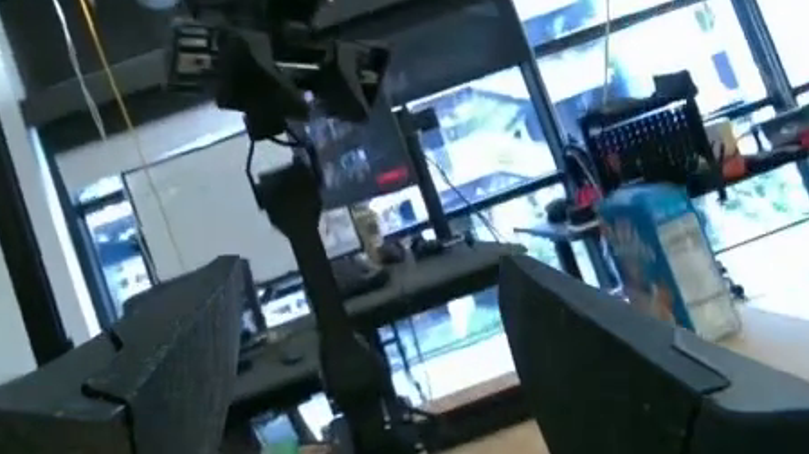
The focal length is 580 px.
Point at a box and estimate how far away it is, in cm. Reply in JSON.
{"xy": [649, 220], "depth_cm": 45.6}
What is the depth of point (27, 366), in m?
3.68
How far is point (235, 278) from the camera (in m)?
0.10
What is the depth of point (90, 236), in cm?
391.6
